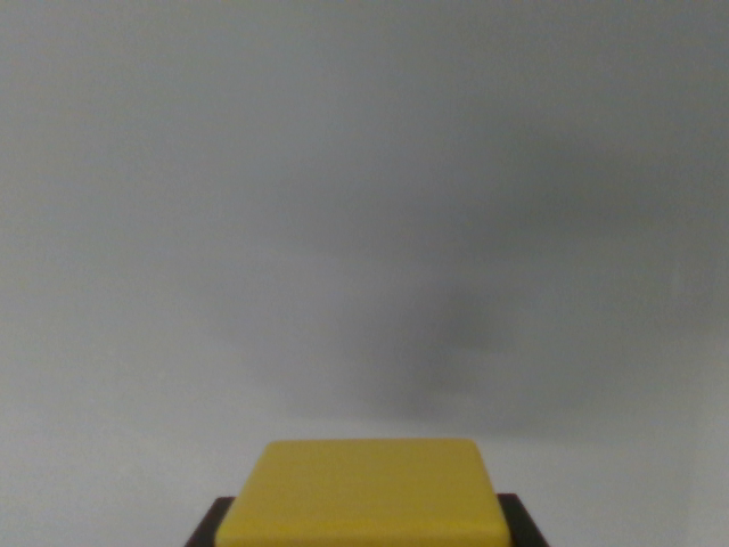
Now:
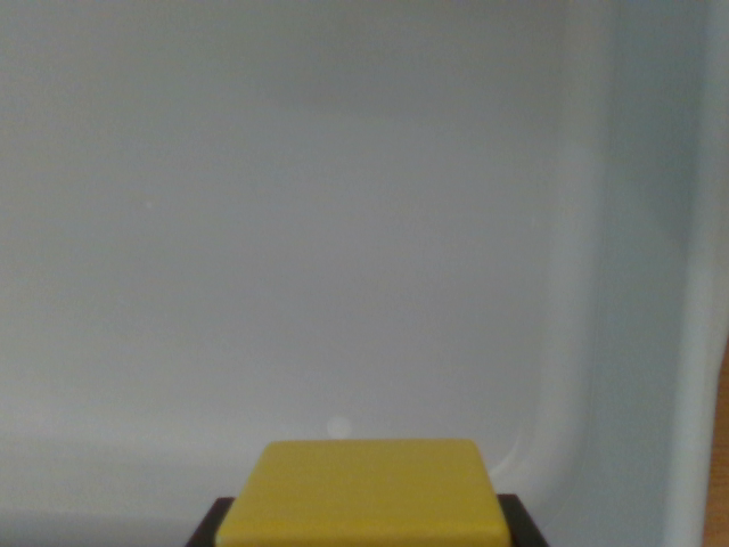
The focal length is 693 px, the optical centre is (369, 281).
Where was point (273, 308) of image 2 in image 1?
[137, 443]
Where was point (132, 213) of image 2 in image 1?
out of view
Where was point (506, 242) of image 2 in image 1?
[615, 317]
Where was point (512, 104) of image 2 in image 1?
[634, 26]
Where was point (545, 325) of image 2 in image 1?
[692, 488]
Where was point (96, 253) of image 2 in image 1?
out of view
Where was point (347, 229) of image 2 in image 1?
[287, 287]
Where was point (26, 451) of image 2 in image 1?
out of view
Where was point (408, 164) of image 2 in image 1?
[412, 154]
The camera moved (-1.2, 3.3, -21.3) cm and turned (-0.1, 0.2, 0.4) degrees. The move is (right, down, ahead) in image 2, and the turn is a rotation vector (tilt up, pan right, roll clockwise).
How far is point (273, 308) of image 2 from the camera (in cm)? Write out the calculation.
Same point in image 1: (137, 443)
Lens distortion: small
Without the rotation = (137, 443) rotated by (0.1, -0.2, -0.4) degrees = (136, 444)
Shift in x = 136 - 273 = -137 px
Pixels from centre = 136 - 369 = -233 px
Depth = (focal length * move right - pixels from centre * move ahead) / shift = (693 * (-1.2) - (-233) * (-21.3)) / (-137) = (-831.6 - 4962.9) / (-137) = -5794.5 / (-137) = 42.3 cm
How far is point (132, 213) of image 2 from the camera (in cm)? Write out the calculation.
Same point in image 1: out of view, so can't triangulate
Depth ~ 41.9 cm
